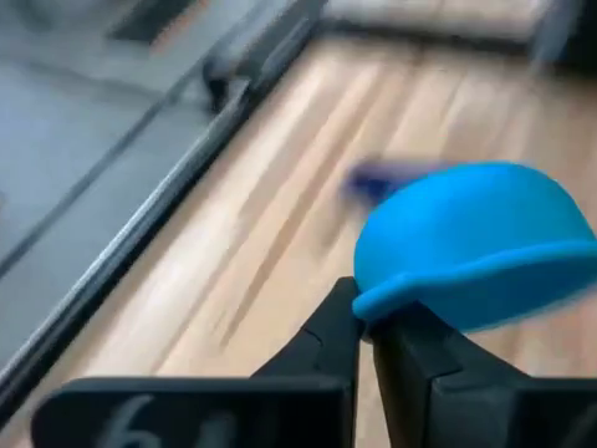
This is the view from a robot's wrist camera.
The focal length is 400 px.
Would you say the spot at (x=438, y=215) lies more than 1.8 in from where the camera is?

yep

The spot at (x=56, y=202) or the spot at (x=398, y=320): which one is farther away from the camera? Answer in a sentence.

When the spot at (x=56, y=202) and the spot at (x=398, y=320) are compared by camera distance, the farther is the spot at (x=56, y=202).

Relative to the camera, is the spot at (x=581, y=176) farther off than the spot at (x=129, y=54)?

nope

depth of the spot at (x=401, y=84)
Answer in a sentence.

From the lens, the spot at (x=401, y=84) is about 20.5 in away.

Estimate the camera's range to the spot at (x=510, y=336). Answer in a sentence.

The distance from the camera to the spot at (x=510, y=336) is 12.2 in.

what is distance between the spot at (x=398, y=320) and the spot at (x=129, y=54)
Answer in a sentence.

The spot at (x=129, y=54) lies at a distance from the spot at (x=398, y=320) of about 112.2 in.

